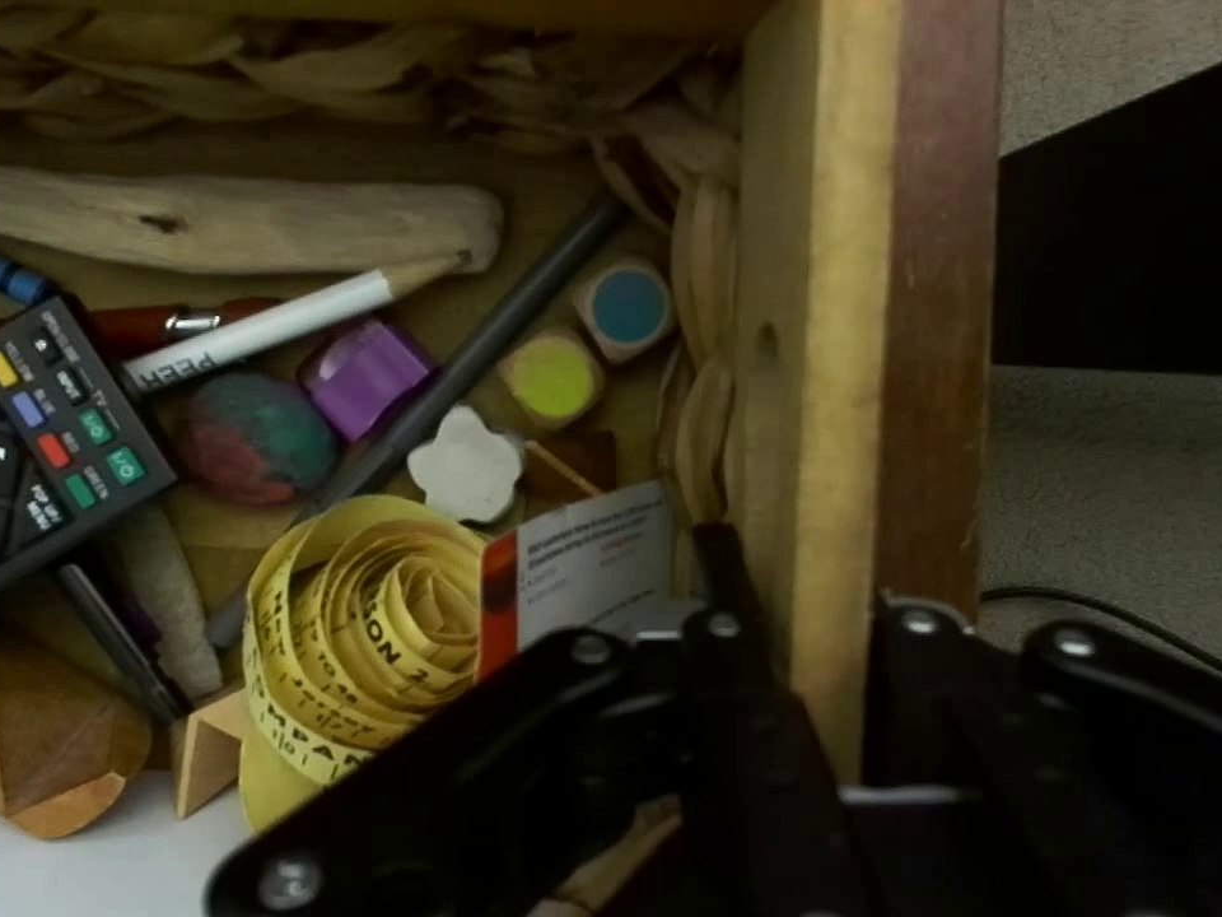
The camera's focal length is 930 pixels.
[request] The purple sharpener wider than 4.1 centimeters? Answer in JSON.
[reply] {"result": false}
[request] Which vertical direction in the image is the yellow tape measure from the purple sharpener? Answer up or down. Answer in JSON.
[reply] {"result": "down"}
